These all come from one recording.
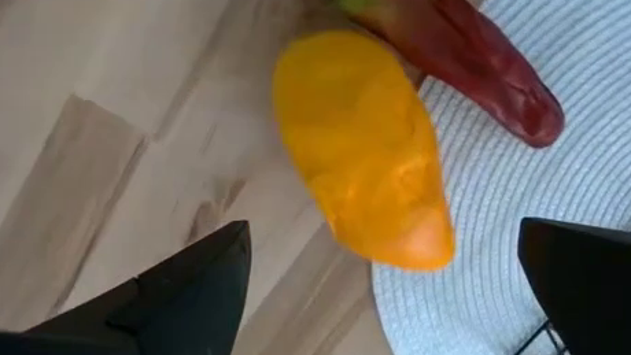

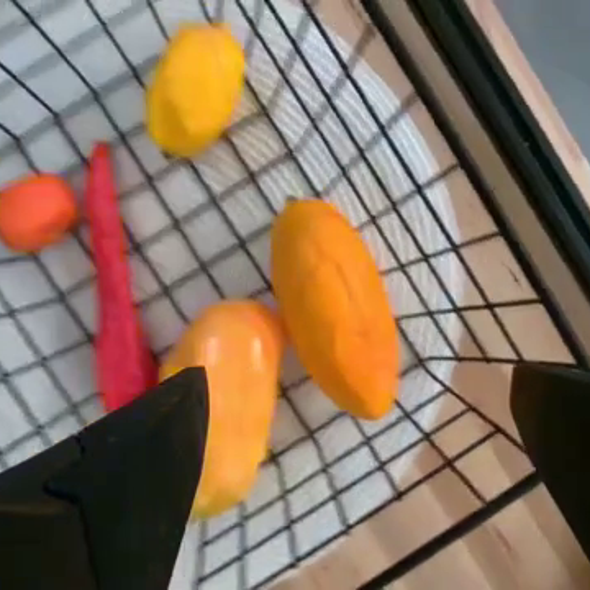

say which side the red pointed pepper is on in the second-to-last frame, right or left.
right
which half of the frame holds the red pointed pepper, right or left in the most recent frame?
left
